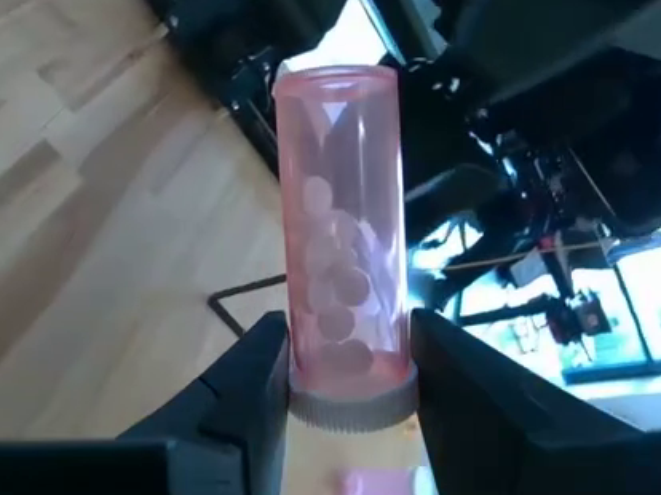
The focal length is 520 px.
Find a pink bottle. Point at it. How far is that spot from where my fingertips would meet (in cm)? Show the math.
Where the fingertips would meet: pixel (354, 330), depth ≈ 10.9 cm
Pink bottle: pixel (337, 112), depth ≈ 9.0 cm
Forward = object depth − fingertip depth = 9.0 − 10.9 = -1.9 cm
Right of the fingertips ≈ -0.5 cm
Down from the fingertips ≈ -4.1 cm
Distance = √(forward² + right² + down²) = √((-1.9)² + (-0.5)² + (-4.1)²) = 4.5 cm
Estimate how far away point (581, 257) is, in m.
2.589
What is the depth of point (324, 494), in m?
0.339
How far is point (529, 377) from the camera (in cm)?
7.5
